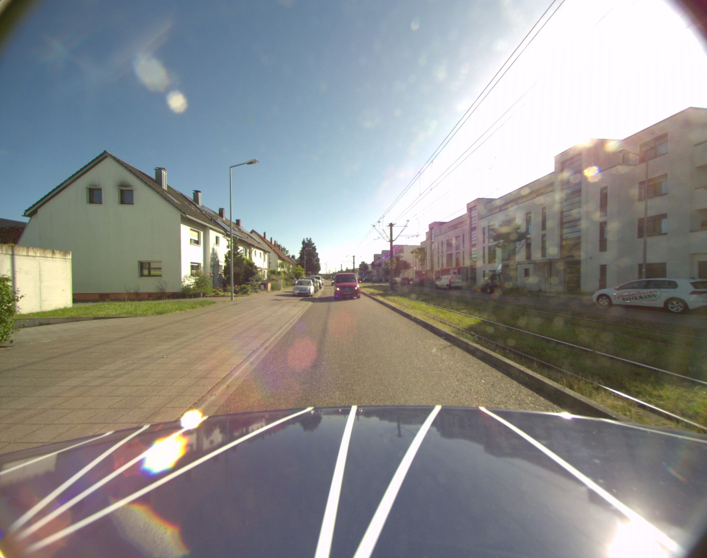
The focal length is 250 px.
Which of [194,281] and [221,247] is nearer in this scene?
[194,281]

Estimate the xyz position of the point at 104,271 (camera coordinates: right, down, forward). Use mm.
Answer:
(-18618, -772, 18442)

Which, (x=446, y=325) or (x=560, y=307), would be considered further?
(x=560, y=307)

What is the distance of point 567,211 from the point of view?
23.2 metres

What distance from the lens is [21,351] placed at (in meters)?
5.34

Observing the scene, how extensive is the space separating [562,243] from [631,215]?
5041 millimetres

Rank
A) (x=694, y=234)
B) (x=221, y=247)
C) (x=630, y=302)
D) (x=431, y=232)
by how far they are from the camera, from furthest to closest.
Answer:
(x=431, y=232) > (x=221, y=247) > (x=694, y=234) > (x=630, y=302)

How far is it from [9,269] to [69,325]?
3.48m

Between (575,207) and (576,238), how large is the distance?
10.0 ft

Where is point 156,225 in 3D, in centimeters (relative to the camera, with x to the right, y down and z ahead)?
(-1488, -425, 1868)

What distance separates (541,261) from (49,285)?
3188 cm

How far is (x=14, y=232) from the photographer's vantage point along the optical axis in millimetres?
23801

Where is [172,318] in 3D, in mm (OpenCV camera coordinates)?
(-6813, 1384, 9290)

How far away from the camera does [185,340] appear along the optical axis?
6.45m

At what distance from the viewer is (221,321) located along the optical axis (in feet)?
30.1

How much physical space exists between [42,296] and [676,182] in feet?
118

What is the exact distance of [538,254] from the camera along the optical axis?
26333 millimetres

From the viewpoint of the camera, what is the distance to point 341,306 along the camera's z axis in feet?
47.2

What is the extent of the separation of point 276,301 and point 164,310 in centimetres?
647

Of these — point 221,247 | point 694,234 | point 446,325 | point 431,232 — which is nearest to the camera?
point 446,325

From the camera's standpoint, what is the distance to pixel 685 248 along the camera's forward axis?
646 inches

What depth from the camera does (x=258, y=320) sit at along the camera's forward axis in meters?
9.60

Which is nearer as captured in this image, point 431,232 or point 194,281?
point 194,281
